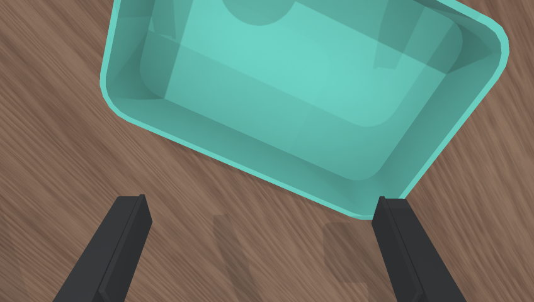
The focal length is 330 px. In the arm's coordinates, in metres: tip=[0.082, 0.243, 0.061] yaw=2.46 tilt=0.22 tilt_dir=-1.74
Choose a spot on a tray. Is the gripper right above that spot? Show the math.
Tray: at (305, 86)
Spot straight below the gripper: (268, 177)
Offset right in the picture ≈ 0.014 m
Offset up in the picture ≈ 0.031 m
Picture right, in the arm's axes = (cos(yaw), sin(yaw)) = (cos(2.46), sin(2.46)) = (-0.777, 0.630)
Picture up, in the arm's axes = (-sin(yaw), cos(yaw)) = (-0.630, -0.777)
Move = offset right × picture right + offset up × picture up = 0.014 × (-0.777, 0.630) + 0.031 × (-0.630, -0.777) = (-0.030, -0.015) m
Target = tip + move = (0.082, 0.243) + (-0.030, -0.015) = (0.052, 0.228) m
Length of the move = √((-0.030)² + (-0.015)²) = 0.034 m
Lined up (within 0.02 m)? 0.034 ≥ 0.02, so no
